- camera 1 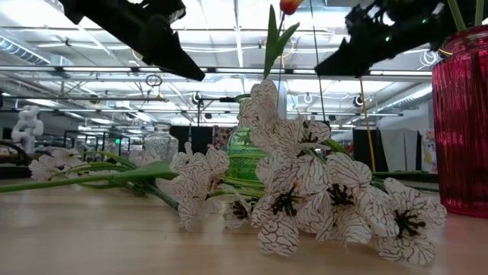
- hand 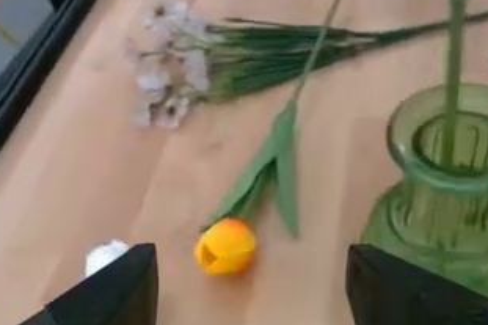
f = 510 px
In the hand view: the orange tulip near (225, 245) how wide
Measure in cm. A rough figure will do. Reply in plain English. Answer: Best guess: 4 cm.
